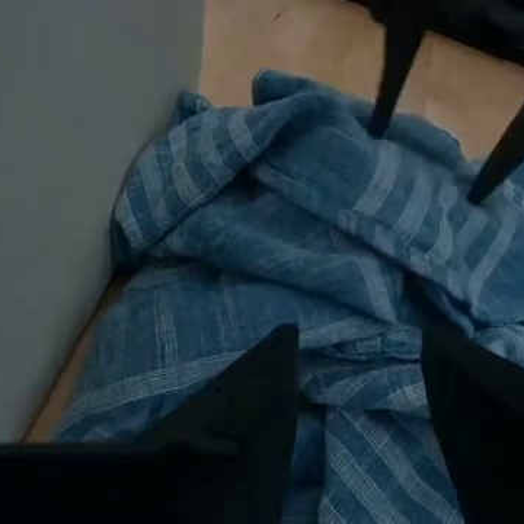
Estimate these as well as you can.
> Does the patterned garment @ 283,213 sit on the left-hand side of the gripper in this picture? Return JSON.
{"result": true}
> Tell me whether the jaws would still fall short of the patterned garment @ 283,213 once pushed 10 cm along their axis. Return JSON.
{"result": false}
